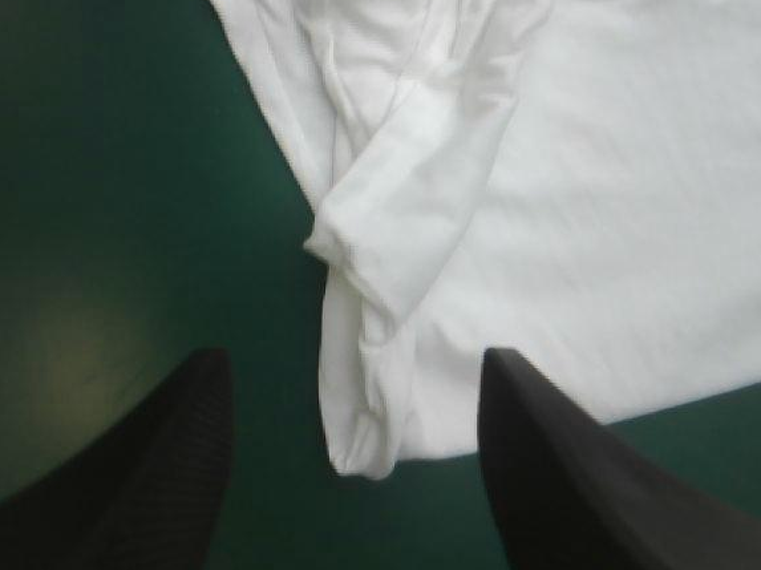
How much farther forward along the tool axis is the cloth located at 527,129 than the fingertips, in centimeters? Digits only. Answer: 19.1
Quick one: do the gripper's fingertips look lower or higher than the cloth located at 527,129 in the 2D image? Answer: lower
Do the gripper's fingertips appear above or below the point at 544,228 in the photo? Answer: below
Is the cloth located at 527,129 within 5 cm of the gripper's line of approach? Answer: no
